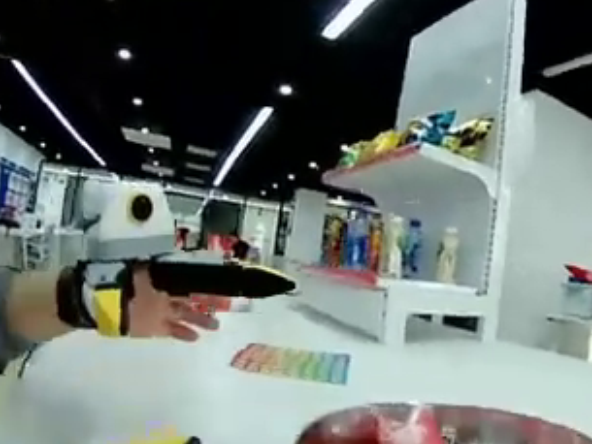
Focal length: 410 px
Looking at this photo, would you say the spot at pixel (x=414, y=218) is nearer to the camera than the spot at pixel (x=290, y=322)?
no

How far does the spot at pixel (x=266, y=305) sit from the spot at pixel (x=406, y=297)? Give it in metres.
0.67

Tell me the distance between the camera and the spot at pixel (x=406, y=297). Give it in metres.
0.99

